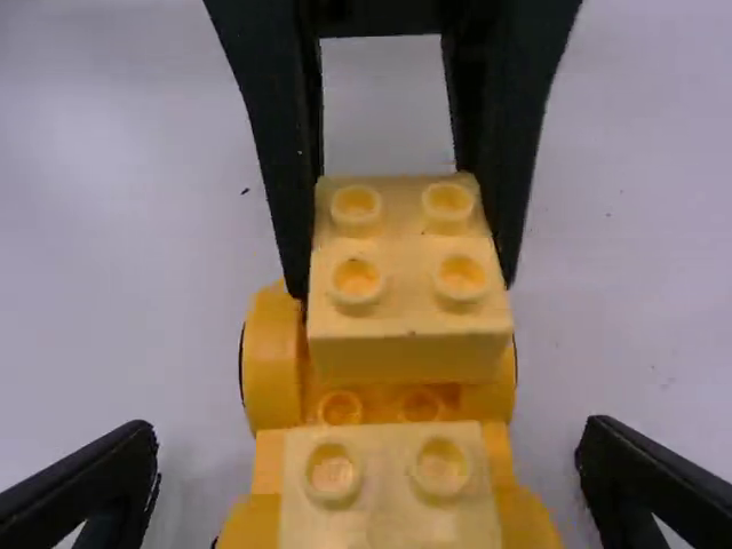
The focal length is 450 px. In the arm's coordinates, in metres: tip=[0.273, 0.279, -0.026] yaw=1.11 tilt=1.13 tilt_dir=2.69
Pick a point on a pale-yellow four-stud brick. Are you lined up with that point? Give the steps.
Pale-yellow four-stud brick: at (410, 292)
Spot straight below the gripper: (370, 444)
Error right in the image ~ 0.008 m
Error up in the image ~ 0.012 m
Image right, in the arm's axes = (cos(yaw), sin(yaw)) = (cos(1.11), sin(1.11)) = (0.445, 0.896)
Image up, in the arm's axes = (-sin(yaw), cos(yaw)) = (-0.896, 0.445)
Move = error right * image right + error up * image up = 0.008 * (0.445, 0.896) + 0.012 * (-0.896, 0.445) = (-0.007, 0.013) m
Target = tip + move = (0.273, 0.279) + (-0.007, 0.013) = (0.266, 0.292) m
Length of the move = sqrt((-0.007)**2 + 0.013**2) = 0.015 m
Lined up (within 0.02 m)? 0.015 < 0.02, so yes
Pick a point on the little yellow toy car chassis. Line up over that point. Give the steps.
Little yellow toy car chassis: at (272, 360)
Spot straight below the gripper: (370, 444)
Error right in the image ~ -0.019 m
Error up in the image ~ 0.012 m
Image right, in the arm's axes = (cos(yaw), sin(yaw)) = (cos(1.11), sin(1.11)) = (0.445, 0.896)
Image up, in the arm's axes = (-sin(yaw), cos(yaw)) = (-0.896, 0.445)
Move = error right * image right + error up * image up = -0.019 * (0.445, 0.896) + 0.012 * (-0.896, 0.445) = (-0.019, -0.012) m
Target = tip + move = (0.273, 0.279) + (-0.019, -0.012) = (0.254, 0.267) m
Length of the move = sqrt((-0.019)**2 + (-0.012)**2) = 0.022 m
Lined up before the move (within 0.02 m)? 0.022 >= 0.02, so no
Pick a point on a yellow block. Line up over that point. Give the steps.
Yellow block: at (410, 356)
Spot straight below the gripper: (370, 444)
Error right in the image ~ 0.007 m
Error up in the image ~ 0.004 m
Image right, in the arm's axes = (cos(yaw), sin(yaw)) = (cos(1.11), sin(1.11)) = (0.445, 0.896)
Image up, in the arm's axes = (-sin(yaw), cos(yaw)) = (-0.896, 0.445)
Move = error right * image right + error up * image up = 0.007 * (0.445, 0.896) + 0.004 * (-0.896, 0.445) = (0.000, 0.008) m
Target = tip + move = (0.273, 0.279) + (0.000, 0.008) = (0.273, 0.287) m
Length of the move = sqrt(0.000**2 + 0.008**2) = 0.008 m
Lined up before the move (within 0.02 m)? 0.008 < 0.02, so yes
